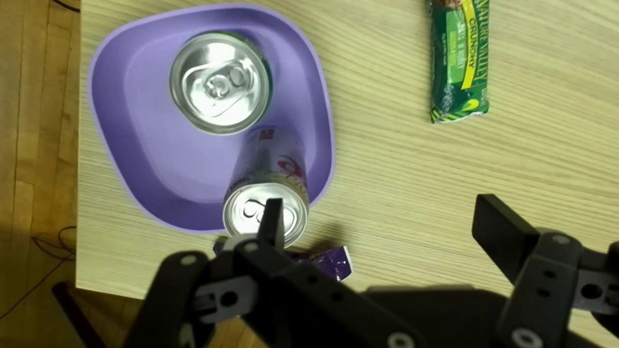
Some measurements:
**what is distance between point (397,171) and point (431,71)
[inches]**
3.7 inches

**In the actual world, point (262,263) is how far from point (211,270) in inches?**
0.7 inches

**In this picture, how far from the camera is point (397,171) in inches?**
13.2 inches

